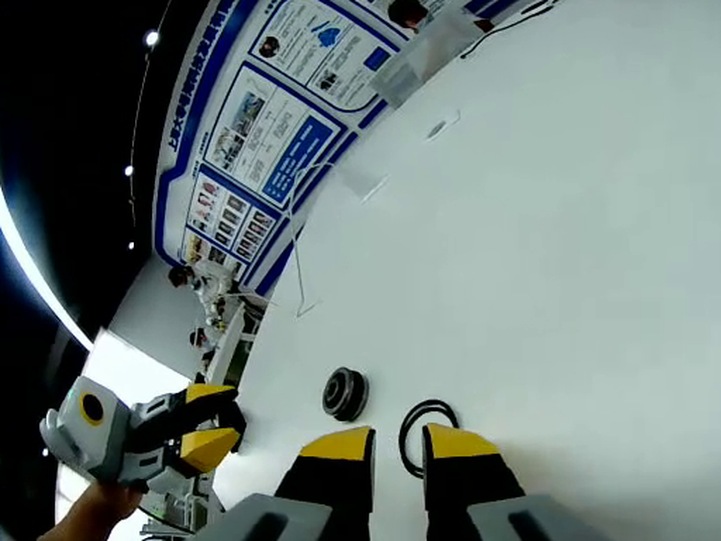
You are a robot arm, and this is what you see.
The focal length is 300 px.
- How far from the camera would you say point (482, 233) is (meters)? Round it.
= 0.2
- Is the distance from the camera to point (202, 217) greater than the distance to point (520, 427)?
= Yes.
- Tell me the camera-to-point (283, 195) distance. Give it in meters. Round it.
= 2.8
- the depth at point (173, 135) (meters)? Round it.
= 2.4
